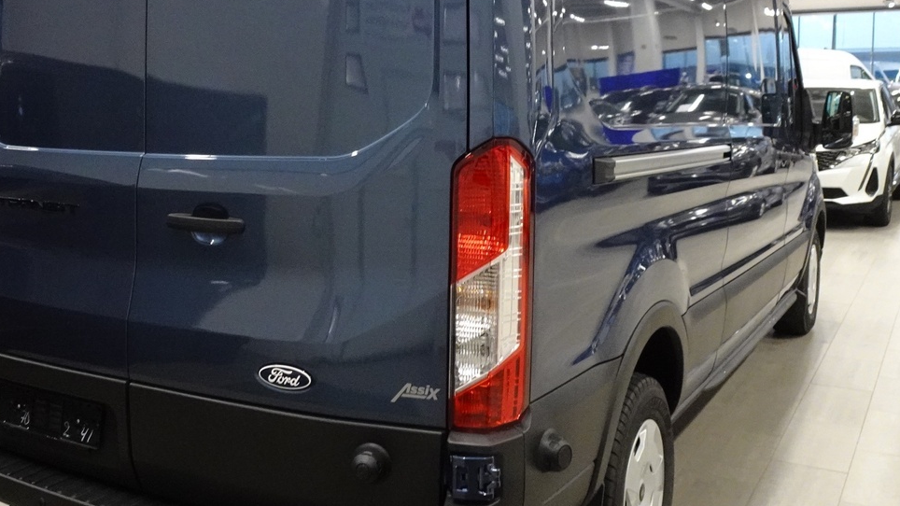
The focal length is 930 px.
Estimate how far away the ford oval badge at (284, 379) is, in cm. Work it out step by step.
Opposite edges: (257, 373), (312, 381)
Real span ≈ 12.5 cm
Apparent span = √((312 - 257)² + (381 - 373)²) = 56 px
Depth = focal length × real span / apparent span = 930 × 12.5 / 56 = 207.6 cm
